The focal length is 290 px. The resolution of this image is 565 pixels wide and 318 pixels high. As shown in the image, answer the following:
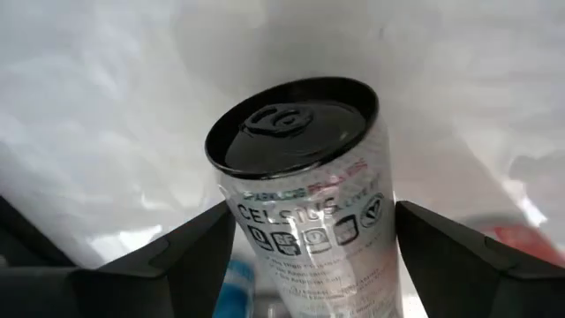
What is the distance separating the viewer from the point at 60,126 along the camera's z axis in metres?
0.127

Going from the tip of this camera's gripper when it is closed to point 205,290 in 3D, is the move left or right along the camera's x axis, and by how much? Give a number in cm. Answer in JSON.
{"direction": "left", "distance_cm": 3.2}

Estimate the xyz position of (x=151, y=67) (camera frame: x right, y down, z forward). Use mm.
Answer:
(-52, -37, 110)

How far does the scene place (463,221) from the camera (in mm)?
155

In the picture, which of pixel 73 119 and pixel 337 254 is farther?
pixel 73 119

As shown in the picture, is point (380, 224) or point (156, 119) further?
point (156, 119)

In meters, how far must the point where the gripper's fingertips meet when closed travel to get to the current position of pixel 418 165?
0.060

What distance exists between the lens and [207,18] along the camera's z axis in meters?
0.099

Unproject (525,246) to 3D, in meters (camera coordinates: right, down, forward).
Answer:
(0.123, 0.043, 0.145)

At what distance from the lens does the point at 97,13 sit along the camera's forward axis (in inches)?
3.89

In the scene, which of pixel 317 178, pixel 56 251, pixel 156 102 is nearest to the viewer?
pixel 317 178

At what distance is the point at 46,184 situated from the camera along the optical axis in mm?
149

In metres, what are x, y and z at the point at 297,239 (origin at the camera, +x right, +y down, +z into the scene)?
(0.003, 0.021, 0.078)

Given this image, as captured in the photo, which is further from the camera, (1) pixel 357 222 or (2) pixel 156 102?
(2) pixel 156 102

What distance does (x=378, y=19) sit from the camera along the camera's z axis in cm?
9.7

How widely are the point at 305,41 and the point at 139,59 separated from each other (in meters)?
0.063

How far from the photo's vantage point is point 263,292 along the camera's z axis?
19.5cm

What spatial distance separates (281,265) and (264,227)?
0.051 ft

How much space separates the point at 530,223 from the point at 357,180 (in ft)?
0.475

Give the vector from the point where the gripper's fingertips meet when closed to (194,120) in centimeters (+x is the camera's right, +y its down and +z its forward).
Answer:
(-4.9, -3.7, 1.3)

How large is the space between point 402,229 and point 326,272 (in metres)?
0.032

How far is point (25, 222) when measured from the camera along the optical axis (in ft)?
0.548

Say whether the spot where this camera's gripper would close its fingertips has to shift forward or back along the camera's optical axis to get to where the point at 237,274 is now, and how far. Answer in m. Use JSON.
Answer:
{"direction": "forward", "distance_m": 0.062}

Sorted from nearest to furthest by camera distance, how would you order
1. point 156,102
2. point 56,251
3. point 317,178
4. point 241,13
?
point 317,178 → point 241,13 → point 156,102 → point 56,251

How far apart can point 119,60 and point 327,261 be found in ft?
0.344

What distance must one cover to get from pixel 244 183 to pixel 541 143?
5.27 inches

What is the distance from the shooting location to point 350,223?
0.077 metres
